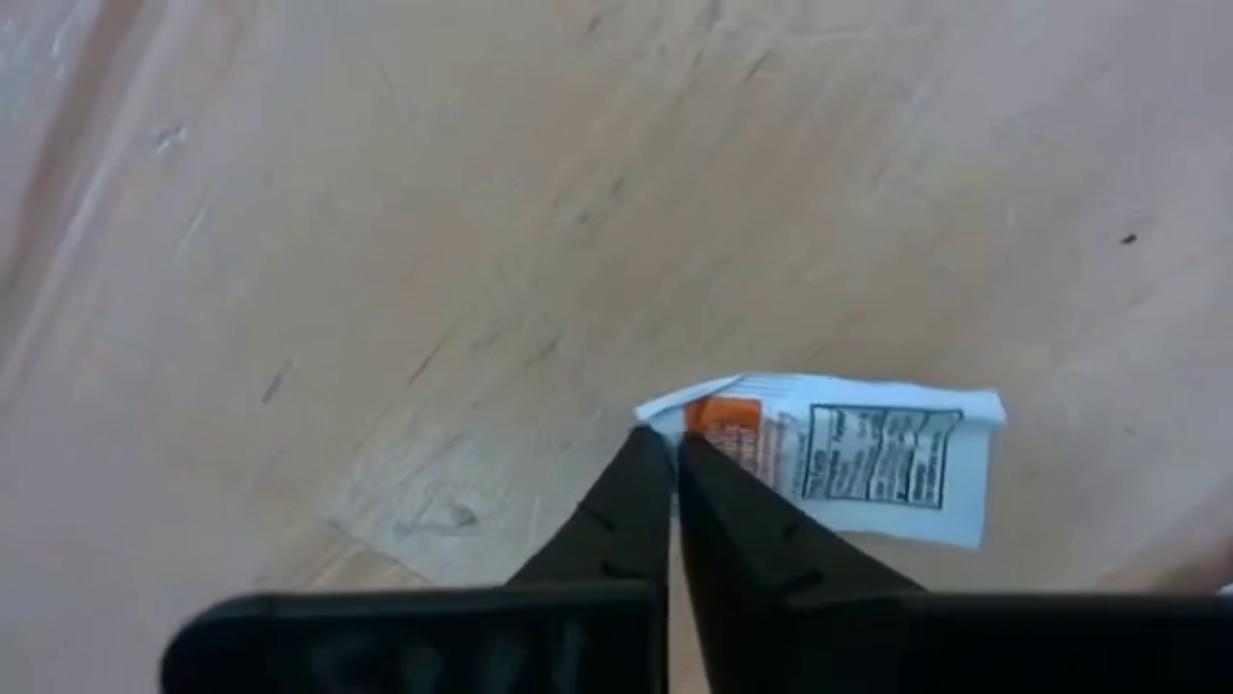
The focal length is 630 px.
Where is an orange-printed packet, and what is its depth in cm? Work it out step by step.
Pixel: (867, 452)
Edge pixels: (652, 426), (984, 469)
Size in the image = √((984 - 652)² + (469 - 426)²) = 335 px
Real size ≈ 5.5 cm
Depth = focal length × real size / size in the image = 630 × 5.5 / 335 = 10.3 cm
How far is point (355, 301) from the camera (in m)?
0.09
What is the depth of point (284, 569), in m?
0.11
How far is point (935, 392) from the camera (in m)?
0.10
